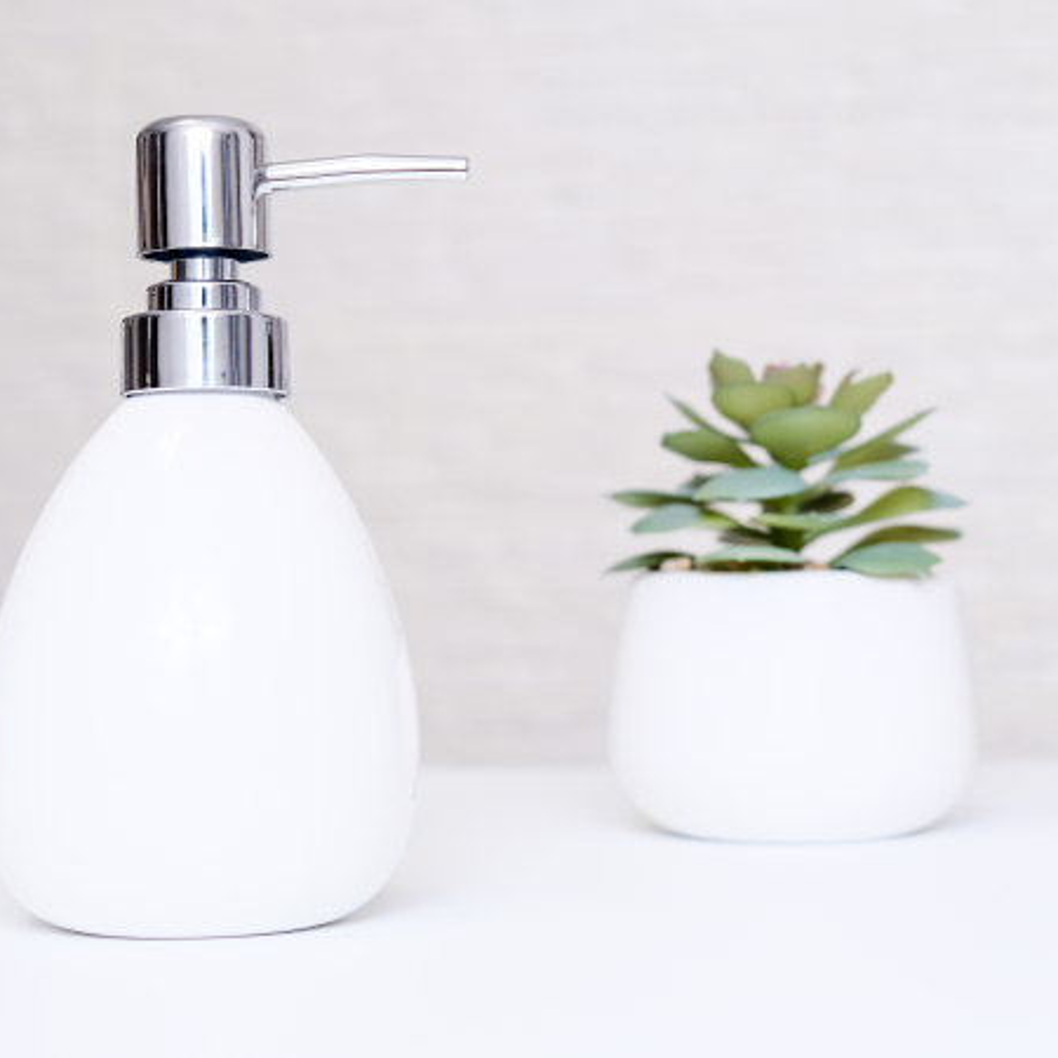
Does the white ceramic planter pot appear deeper in the image than the soap dispenser? Write 1 for yes and 0 for no.
1
is the camera less than 20 centimetres away from the chrome pump head
Write 1 for yes and 0 for no.
0
Check whether the distance from the camera to the surface at <939, 638> exceeds 30 centimetres. Write 1 for yes and 0 for no.
1
Measure how far the plant pot rim near <779, 572> and the soap dispenser near <203, 612> are from each other. Round it.
The distance is about 18 centimetres.
Depth reading at the plant pot rim near <779, 572>? Round it.
Looks like 64 centimetres.
What's the length of the vector from the chrome pump head near <210, 250> to the succulent plant near <793, 480>? Round it.
Roughly 18 centimetres.
What distance is the succulent plant from the camera at? Round it.
The depth is 66 centimetres.
